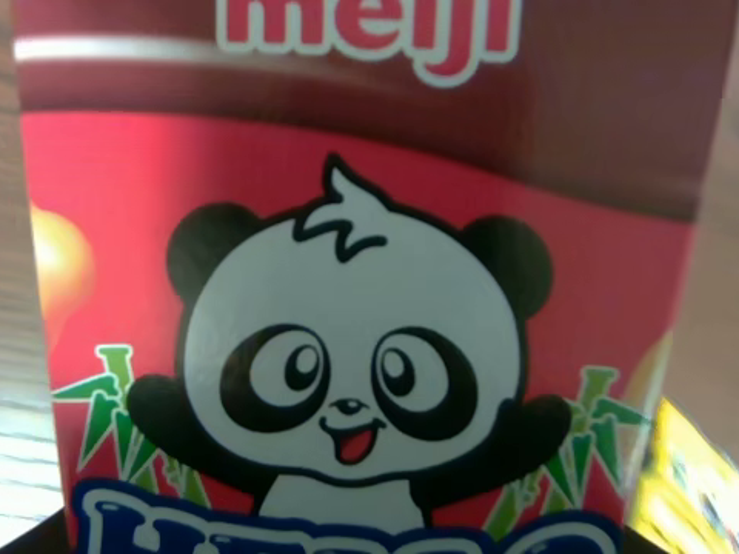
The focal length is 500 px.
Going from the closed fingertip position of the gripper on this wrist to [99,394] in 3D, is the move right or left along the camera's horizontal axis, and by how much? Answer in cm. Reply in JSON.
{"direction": "left", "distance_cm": 2.2}

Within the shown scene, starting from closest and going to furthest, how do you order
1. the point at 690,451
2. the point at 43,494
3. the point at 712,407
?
the point at 43,494, the point at 690,451, the point at 712,407

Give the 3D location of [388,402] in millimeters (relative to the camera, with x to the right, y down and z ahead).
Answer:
(2, 14, 56)

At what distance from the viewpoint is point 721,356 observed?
1.030 feet

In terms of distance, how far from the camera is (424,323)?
55mm

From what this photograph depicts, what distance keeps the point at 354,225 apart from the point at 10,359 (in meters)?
0.206

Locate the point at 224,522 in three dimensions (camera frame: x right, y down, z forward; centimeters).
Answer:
(-1.7, 2.8, 5.6)

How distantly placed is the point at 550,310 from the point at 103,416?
5.1 cm

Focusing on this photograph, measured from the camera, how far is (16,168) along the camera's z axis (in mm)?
189

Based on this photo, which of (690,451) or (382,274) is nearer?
(382,274)

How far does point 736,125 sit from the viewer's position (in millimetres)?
308

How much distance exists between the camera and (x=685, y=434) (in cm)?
29.7

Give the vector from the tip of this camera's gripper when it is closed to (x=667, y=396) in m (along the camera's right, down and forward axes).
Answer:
(0.181, 0.036, 0.208)

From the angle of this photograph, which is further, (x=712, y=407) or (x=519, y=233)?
(x=712, y=407)

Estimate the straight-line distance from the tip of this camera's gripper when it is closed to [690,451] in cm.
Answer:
28.1

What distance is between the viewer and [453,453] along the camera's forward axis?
0.058m

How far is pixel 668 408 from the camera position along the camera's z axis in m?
0.300

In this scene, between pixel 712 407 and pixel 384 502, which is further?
pixel 712 407

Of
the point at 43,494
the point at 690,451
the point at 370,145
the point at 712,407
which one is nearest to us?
the point at 370,145

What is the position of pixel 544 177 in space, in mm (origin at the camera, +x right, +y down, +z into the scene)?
(18, -10, 54)

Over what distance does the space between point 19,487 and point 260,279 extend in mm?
216

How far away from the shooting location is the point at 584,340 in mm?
59

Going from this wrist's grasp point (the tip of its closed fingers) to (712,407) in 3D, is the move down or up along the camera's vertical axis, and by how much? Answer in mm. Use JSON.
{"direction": "down", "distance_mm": 44}

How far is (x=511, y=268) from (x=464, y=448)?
21 mm

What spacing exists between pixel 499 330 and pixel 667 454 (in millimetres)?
285

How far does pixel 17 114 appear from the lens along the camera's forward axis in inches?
7.42
